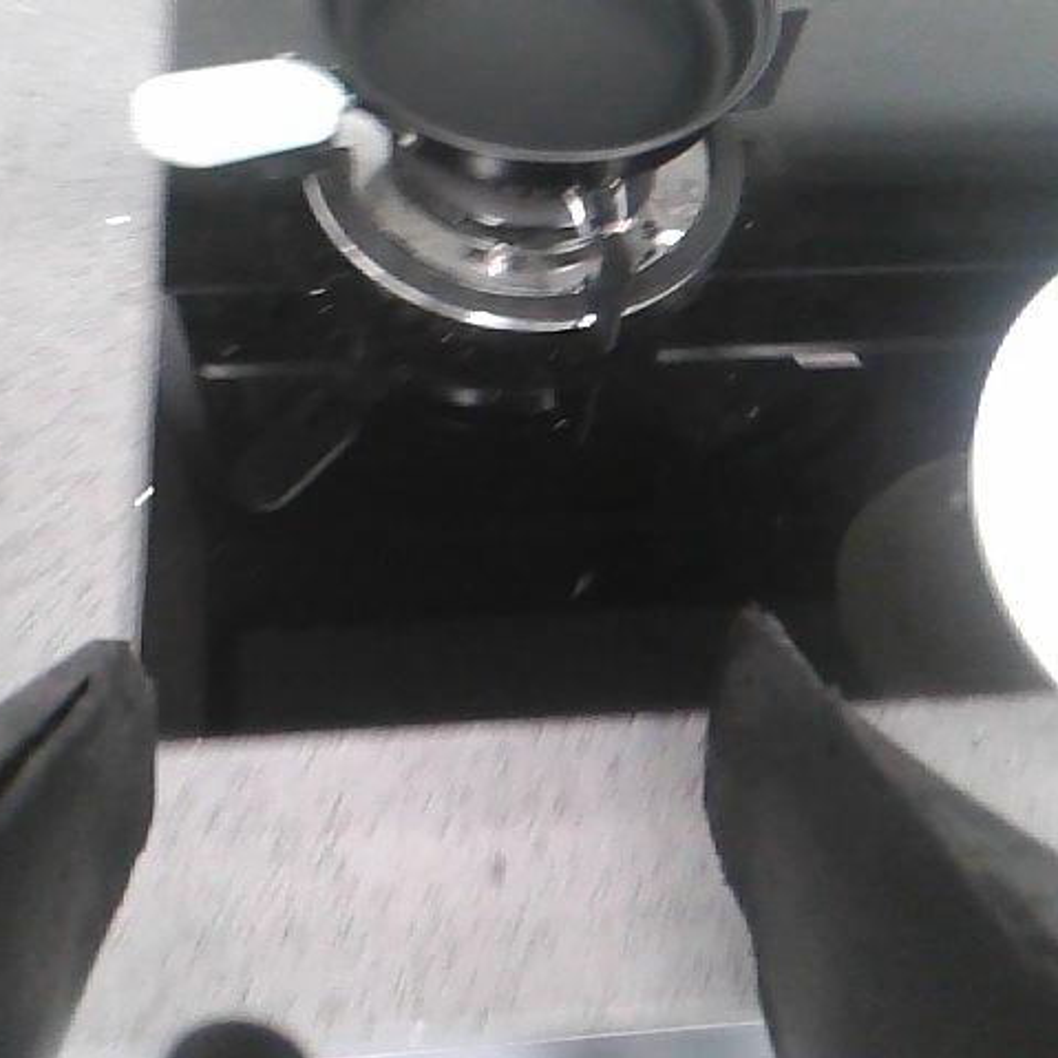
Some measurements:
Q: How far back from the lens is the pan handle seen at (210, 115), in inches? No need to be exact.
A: 12 inches.
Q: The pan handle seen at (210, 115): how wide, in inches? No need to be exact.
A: 1 inch.
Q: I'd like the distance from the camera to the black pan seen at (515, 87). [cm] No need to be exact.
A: 38 centimeters.
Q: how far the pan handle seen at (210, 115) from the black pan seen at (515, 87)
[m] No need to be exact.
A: 0.12 meters.
